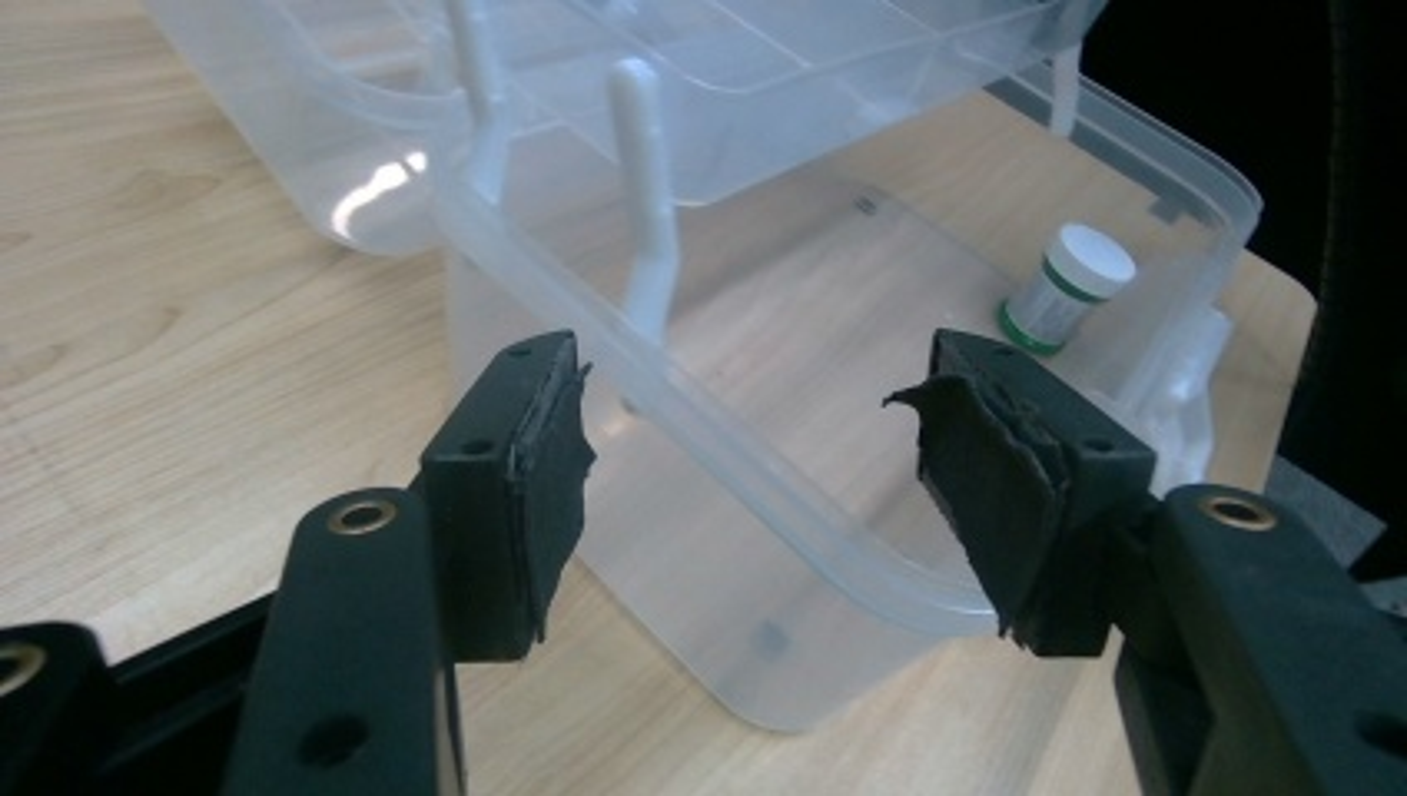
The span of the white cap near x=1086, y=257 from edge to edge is 38 millimetres.
